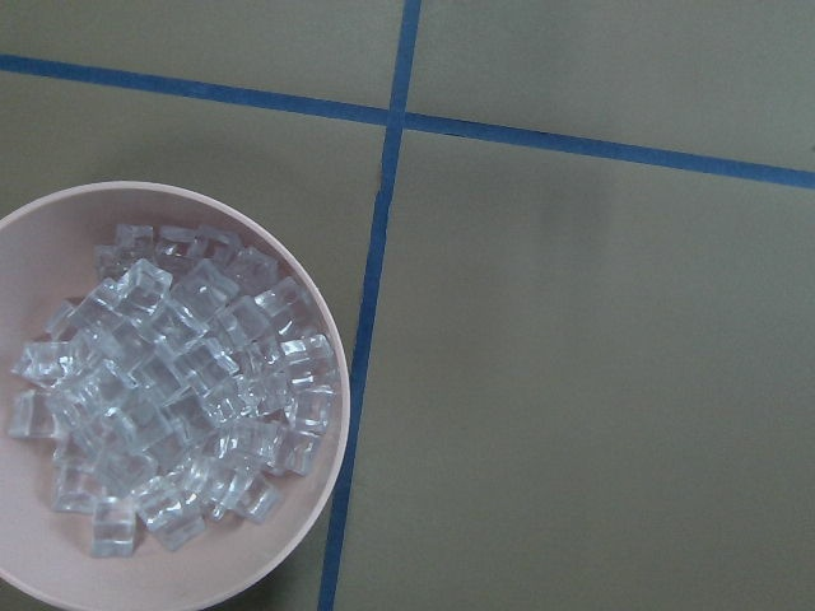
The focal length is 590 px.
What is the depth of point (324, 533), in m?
0.37
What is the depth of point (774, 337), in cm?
36.8
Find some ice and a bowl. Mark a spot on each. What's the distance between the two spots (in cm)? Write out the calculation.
Ice: at (115, 514), depth ~ 31.2 cm
Bowl: at (49, 238), depth ~ 29.1 cm
Offset in the image plane ~ 14.6 cm
Depth offset = 31.2 - 29.1 = 2.1 cm
Total distance = sqrt(offset in the image plane**2 + depth offset**2) = sqrt(14.6**2 + 2.1**2) = 14.8 cm
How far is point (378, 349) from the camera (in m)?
0.36
